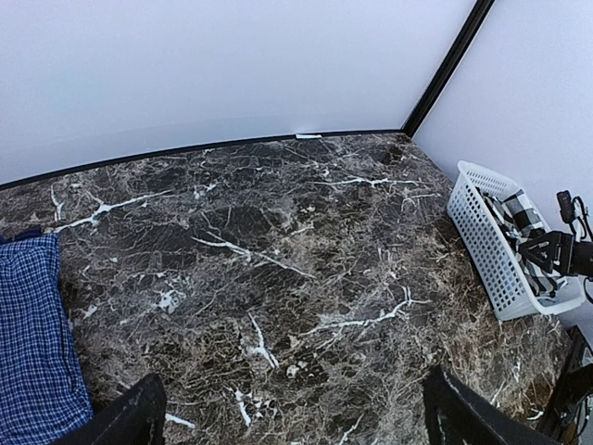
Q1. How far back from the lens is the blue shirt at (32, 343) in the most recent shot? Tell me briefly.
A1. 20.5 cm.

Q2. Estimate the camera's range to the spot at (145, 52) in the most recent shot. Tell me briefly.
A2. Somewhere near 35.9 cm.

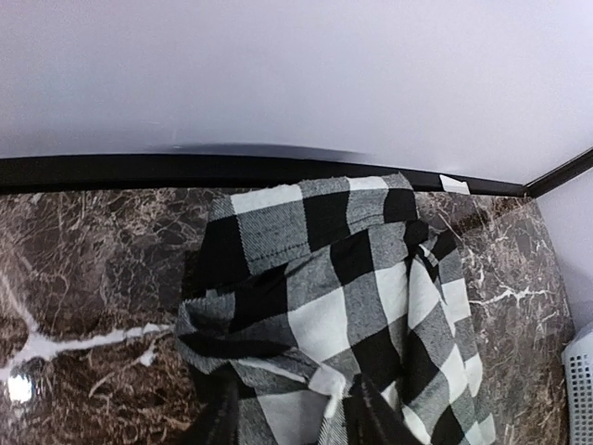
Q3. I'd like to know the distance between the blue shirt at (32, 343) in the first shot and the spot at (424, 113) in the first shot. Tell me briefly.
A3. About 96.2 cm apart.

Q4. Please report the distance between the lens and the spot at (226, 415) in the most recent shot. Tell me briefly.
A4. 6.8 cm or so.

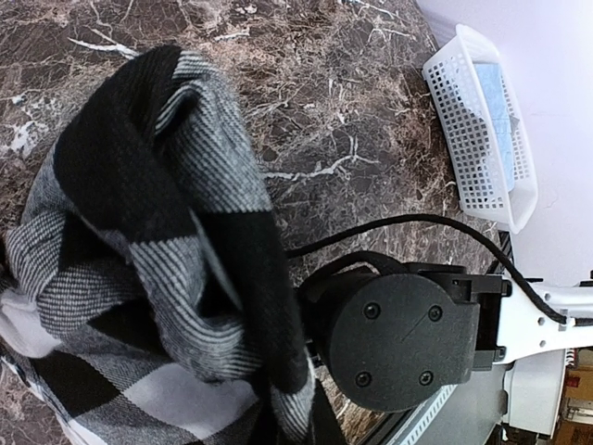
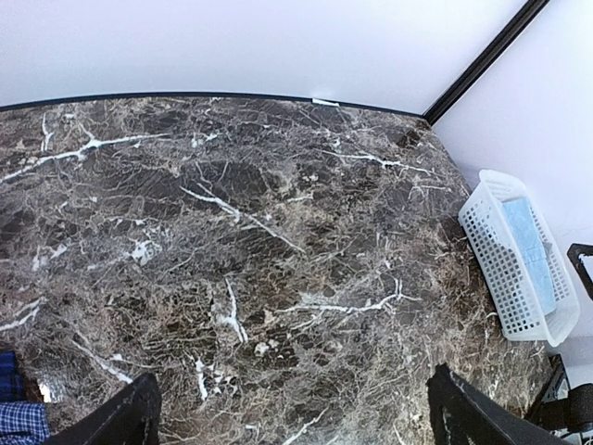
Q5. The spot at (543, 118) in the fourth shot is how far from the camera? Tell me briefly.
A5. Close to 54.2 cm.

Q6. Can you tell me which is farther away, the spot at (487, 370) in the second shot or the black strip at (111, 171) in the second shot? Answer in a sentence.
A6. The spot at (487, 370) in the second shot is further.

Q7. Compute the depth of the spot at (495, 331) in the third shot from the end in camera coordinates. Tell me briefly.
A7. Estimated at 28.0 cm.

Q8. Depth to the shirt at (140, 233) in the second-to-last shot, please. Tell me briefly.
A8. Depth: 6.5 cm.

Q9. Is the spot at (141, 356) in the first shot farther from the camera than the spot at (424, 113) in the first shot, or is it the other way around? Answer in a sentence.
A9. The spot at (424, 113) in the first shot is farther.

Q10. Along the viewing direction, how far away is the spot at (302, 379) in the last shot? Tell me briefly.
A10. Roughly 30.8 cm from the viewpoint.

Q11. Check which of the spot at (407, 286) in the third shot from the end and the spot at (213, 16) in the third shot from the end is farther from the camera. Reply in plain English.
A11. the spot at (407, 286) in the third shot from the end

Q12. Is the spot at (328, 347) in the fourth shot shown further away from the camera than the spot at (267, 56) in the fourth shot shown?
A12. No

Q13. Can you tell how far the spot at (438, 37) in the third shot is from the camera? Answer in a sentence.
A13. The camera is 54.5 cm from the spot at (438, 37) in the third shot.

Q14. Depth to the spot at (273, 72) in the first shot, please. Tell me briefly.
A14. Estimated at 50.5 cm.

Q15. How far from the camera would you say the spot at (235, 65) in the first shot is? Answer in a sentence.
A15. I'd say 45.6 cm.

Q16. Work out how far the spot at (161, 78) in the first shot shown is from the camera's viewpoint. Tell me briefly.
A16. 40.5 cm or so.

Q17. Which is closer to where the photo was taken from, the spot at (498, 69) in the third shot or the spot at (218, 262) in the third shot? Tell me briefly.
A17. Going with the spot at (218, 262) in the third shot.

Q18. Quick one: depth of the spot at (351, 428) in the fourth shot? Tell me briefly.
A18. Maybe 29.8 cm.

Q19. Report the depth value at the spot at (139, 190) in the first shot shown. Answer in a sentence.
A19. That's 41.8 cm.

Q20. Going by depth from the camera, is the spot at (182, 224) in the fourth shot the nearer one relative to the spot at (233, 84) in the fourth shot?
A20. Yes

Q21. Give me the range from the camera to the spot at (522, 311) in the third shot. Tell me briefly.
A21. 17.2 cm, roughly.

